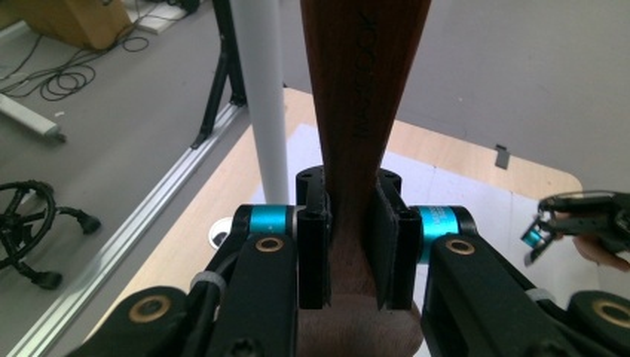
please estimate depth for the point at [553, 280]
a: 43.9 cm b: 84.1 cm
Answer:
a
What distance is the point at [223, 49] from the camera at?
a: 181.3 cm b: 127.2 cm c: 258.4 cm
Answer:
b
Need the closer of the point at [277, 256] and the point at [547, 57] to the camera.
a: the point at [277, 256] b: the point at [547, 57]
Answer:
a
Looking at this photo, what's the depth of the point at [618, 176]?
a: 134.5 cm b: 216.8 cm c: 349.4 cm
Answer:
a
